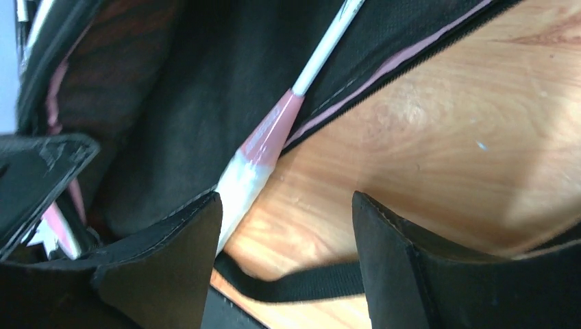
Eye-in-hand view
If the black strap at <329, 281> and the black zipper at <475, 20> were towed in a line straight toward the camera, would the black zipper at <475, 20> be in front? Yes
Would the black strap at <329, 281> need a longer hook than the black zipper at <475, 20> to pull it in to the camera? Yes
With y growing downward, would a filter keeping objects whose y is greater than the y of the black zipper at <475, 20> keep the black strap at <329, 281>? Yes
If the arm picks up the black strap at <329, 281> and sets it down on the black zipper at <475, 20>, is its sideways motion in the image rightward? Yes
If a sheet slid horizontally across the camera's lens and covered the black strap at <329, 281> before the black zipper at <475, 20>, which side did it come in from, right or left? Left
